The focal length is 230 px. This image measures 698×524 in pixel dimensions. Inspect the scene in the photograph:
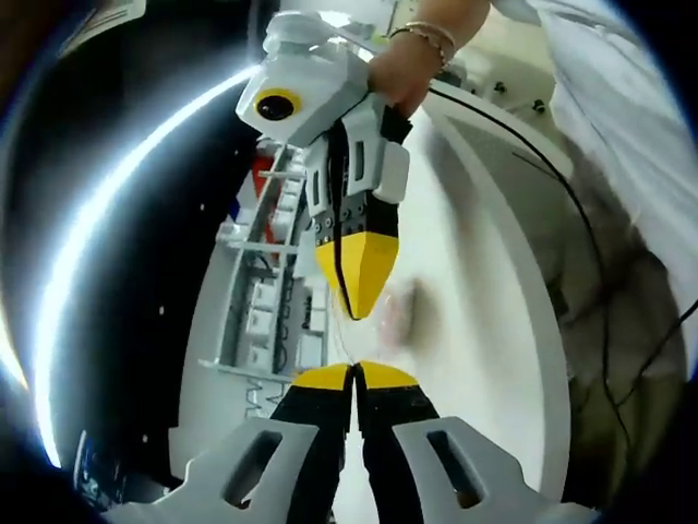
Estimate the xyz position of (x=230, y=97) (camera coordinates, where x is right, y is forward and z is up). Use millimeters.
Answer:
(-2069, 2806, 2786)

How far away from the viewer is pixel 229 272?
3.113m

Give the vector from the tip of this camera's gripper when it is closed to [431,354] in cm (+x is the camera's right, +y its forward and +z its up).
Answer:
(6.5, 4.0, -2.3)

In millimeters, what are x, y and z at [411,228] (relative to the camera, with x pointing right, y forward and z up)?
(62, 233, 34)

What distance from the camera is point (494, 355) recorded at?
9.6cm

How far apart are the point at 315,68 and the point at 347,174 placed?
0.217 ft

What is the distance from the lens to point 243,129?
12.011ft

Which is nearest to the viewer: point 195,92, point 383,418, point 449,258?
point 383,418

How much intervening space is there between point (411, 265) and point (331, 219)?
0.117m

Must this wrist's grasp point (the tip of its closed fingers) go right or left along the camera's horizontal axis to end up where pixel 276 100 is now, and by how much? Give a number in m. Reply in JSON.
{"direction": "left", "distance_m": 0.039}

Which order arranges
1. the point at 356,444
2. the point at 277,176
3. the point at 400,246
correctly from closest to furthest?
the point at 400,246 → the point at 356,444 → the point at 277,176

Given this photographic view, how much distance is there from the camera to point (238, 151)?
3.670 meters

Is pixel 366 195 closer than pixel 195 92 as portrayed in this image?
Yes

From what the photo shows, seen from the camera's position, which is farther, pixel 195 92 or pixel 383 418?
pixel 195 92

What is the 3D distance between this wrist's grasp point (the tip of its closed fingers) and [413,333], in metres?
0.101

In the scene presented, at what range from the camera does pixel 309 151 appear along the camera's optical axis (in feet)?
0.499

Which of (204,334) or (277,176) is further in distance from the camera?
(277,176)

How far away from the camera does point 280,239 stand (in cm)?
334.1

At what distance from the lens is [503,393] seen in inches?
3.24

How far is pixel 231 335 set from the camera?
2.323 metres

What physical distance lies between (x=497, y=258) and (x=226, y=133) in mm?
4259

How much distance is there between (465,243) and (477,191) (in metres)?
0.034

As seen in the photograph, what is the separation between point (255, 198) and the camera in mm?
4137

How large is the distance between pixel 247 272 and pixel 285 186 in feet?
4.880

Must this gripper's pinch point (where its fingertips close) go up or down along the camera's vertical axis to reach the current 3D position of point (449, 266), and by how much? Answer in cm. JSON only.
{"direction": "up", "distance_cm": 4.7}

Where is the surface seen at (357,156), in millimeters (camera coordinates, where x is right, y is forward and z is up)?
(3, 118, 57)

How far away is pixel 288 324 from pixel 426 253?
290.1 centimetres
